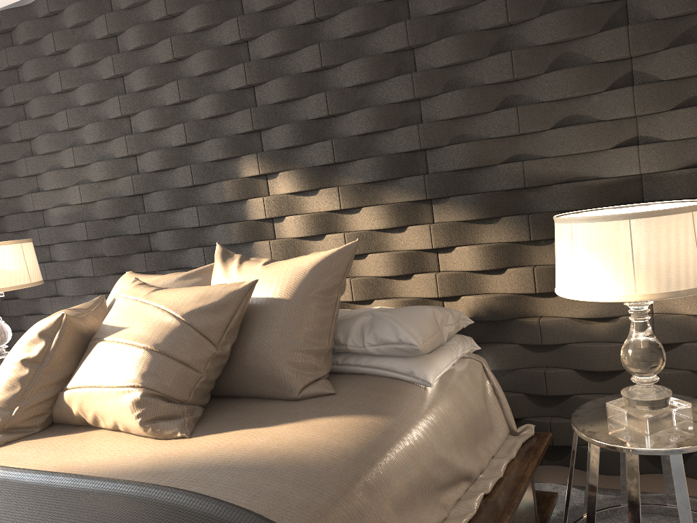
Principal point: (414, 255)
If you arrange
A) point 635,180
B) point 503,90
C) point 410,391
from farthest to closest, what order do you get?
point 503,90
point 635,180
point 410,391

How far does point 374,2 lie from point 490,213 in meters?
0.97

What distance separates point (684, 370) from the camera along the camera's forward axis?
2096 millimetres

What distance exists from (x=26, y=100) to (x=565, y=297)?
3.18m

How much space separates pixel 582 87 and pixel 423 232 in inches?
31.9

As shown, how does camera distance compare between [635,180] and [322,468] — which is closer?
[322,468]

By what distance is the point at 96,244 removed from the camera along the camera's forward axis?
3.27 metres

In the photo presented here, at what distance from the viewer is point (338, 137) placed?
2560 mm

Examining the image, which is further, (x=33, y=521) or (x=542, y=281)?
(x=542, y=281)

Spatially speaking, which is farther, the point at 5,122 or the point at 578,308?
the point at 5,122

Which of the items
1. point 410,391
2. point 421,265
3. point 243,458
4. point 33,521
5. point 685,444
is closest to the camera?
point 33,521

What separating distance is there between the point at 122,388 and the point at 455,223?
1299 mm

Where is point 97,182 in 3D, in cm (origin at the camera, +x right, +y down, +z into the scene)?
(-168, -39, 317)

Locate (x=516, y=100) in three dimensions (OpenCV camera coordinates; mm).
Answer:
(383, -577, 2229)

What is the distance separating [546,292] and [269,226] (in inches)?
51.5

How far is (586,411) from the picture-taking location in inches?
74.6

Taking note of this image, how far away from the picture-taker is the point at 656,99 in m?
2.01

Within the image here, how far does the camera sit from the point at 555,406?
91.5 inches

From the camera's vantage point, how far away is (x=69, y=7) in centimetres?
305

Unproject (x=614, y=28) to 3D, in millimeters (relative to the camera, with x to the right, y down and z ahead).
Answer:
(679, -766, 2024)

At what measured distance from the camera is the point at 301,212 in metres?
2.68

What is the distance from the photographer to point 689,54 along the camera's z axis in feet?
6.36

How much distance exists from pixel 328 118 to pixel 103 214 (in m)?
1.45
